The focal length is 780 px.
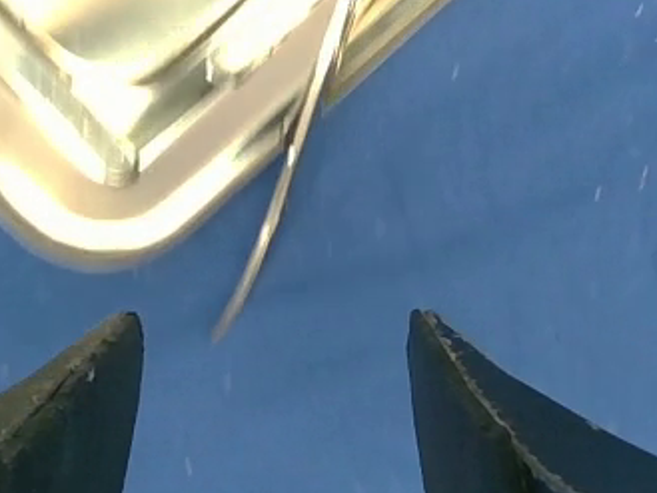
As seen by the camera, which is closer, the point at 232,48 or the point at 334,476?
the point at 232,48

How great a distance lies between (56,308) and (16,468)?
14.7 centimetres

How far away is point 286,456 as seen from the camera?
0.236 m

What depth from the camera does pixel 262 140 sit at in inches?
8.51

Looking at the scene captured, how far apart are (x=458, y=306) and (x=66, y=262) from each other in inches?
4.45

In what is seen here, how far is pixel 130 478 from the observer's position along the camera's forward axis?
0.771ft

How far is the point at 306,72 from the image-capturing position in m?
0.214

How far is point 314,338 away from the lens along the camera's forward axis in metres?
0.229

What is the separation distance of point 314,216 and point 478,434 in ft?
0.450

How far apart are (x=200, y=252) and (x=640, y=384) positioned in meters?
0.135

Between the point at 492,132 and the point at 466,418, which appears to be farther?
the point at 492,132

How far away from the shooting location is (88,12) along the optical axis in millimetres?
208

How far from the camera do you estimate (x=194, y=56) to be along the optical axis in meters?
0.211

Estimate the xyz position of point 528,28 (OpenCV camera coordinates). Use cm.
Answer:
(5.6, -6.1, 21.6)

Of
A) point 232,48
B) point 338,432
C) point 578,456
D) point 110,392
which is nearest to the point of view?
point 578,456

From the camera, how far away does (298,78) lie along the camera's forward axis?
0.214m

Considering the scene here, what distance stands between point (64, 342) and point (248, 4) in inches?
4.31

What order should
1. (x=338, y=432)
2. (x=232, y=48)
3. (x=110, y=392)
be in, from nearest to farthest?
(x=110, y=392) < (x=232, y=48) < (x=338, y=432)

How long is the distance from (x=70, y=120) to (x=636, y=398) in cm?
18.3

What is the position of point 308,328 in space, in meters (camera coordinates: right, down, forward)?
(-0.006, 0.024, 0.229)

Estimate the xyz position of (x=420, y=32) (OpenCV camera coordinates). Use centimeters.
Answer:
(2.6, -6.0, 21.5)

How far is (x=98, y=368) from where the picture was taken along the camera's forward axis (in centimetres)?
11.5

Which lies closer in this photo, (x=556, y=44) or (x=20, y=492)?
(x=20, y=492)
